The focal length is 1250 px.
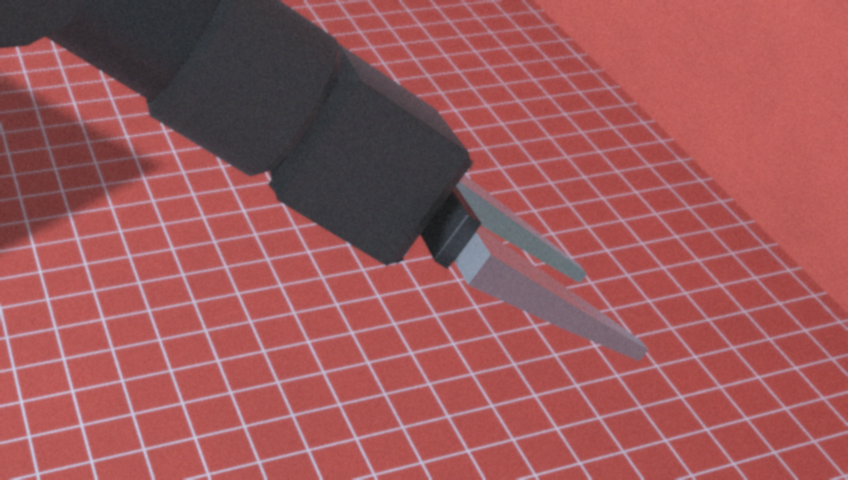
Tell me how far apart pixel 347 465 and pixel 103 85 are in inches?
16.35

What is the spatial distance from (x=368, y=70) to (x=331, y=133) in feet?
0.129

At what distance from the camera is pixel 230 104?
0.378 metres

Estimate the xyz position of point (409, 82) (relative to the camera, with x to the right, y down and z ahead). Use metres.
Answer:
(-0.011, -0.123, 0.972)

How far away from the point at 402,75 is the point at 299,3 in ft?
0.465

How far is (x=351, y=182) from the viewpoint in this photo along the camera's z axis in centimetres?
39.5

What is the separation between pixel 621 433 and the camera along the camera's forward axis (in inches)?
27.02

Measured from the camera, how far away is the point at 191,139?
0.395 m

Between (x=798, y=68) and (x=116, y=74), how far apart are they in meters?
0.530

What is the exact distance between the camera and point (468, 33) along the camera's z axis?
3.431ft

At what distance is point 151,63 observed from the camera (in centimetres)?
37.4

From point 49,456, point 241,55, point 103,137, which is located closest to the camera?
point 241,55

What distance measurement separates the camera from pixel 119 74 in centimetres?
38.1

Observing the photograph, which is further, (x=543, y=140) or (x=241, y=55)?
(x=543, y=140)

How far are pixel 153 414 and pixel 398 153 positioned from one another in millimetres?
329

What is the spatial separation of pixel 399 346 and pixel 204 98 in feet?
1.215

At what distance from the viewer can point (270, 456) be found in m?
0.651

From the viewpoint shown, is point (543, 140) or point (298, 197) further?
point (543, 140)

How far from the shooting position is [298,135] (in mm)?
387

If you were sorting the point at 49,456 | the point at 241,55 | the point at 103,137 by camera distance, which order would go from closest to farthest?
the point at 241,55, the point at 49,456, the point at 103,137

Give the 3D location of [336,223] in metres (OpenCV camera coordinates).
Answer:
(-0.028, -0.005, 0.399)

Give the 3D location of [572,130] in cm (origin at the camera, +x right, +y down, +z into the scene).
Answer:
(11.2, -8.2, 93.6)
